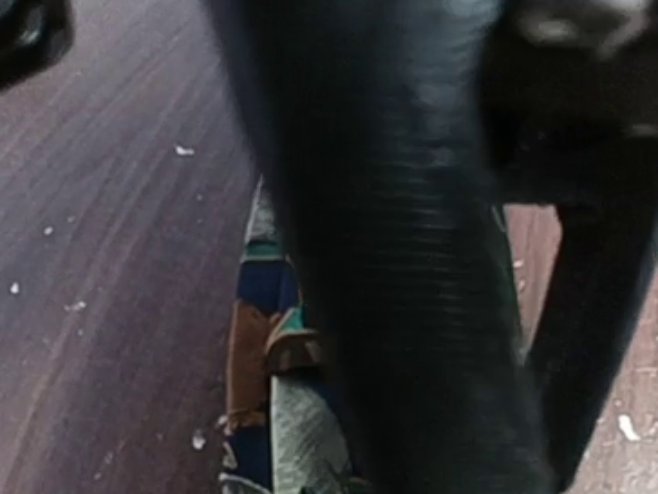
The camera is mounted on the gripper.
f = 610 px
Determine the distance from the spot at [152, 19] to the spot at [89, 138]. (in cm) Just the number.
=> 8.6
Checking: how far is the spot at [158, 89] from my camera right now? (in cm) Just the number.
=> 21.7
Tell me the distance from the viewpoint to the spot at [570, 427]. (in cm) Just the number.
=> 7.8
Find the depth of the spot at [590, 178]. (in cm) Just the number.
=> 7.5
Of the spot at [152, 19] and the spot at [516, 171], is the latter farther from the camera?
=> no
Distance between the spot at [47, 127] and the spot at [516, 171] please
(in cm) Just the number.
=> 19.3
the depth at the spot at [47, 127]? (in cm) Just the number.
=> 21.3
